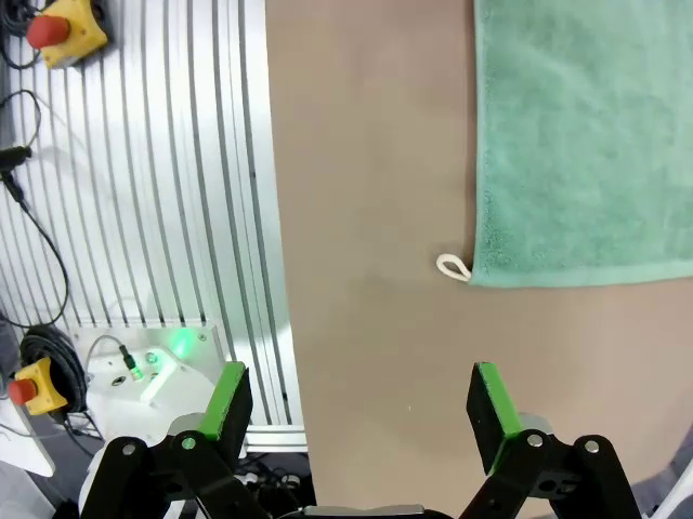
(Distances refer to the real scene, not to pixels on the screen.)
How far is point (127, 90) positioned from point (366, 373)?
40.9 cm

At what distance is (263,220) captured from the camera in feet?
1.426

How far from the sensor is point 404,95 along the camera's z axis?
26.0 centimetres

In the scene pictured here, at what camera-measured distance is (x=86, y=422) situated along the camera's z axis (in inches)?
21.59

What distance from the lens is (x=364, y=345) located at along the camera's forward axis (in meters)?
0.331

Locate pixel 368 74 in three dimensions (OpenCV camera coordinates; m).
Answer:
(0.014, -0.137, 0.254)

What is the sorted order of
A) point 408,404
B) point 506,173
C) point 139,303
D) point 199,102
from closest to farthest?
1. point 506,173
2. point 408,404
3. point 199,102
4. point 139,303

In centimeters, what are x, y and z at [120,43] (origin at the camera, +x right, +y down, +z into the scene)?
(-26.8, -26.3, 35.2)

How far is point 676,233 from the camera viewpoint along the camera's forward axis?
298mm

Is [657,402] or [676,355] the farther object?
[657,402]

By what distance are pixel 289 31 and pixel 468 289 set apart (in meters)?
0.245

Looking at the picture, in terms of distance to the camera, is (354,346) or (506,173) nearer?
(506,173)

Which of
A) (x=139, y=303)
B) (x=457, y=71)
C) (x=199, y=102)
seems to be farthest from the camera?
(x=139, y=303)

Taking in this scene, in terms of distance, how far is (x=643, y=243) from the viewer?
30.2cm

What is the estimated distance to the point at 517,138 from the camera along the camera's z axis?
27.0 centimetres

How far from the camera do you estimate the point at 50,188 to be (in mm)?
411

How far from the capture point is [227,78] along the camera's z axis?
1.237 feet

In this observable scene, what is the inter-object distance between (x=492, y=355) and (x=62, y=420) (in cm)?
64.6

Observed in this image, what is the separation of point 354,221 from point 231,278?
22.5 cm

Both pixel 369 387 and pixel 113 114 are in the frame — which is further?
pixel 113 114

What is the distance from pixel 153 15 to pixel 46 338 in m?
0.495

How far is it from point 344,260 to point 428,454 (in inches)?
9.49

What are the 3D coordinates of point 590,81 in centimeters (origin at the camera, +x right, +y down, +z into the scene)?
(19.8, -15.2, 25.1)
